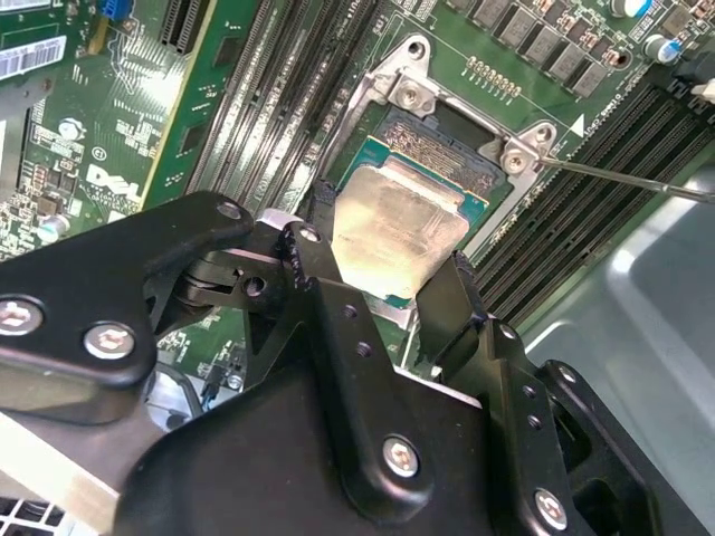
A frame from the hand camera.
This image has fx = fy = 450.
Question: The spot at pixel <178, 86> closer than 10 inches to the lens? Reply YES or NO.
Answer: YES

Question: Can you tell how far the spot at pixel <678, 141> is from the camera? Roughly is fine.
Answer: approximately 6 inches

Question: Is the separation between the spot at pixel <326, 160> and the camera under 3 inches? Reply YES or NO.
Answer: NO

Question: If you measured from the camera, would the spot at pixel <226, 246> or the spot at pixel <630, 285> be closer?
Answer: the spot at pixel <226, 246>

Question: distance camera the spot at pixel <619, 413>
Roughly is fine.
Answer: approximately 6 inches

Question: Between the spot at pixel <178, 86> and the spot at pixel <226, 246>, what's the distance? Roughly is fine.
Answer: approximately 3 inches

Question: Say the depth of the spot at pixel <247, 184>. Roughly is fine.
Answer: approximately 7 inches

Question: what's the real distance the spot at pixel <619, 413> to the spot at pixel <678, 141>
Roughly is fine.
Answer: approximately 4 inches

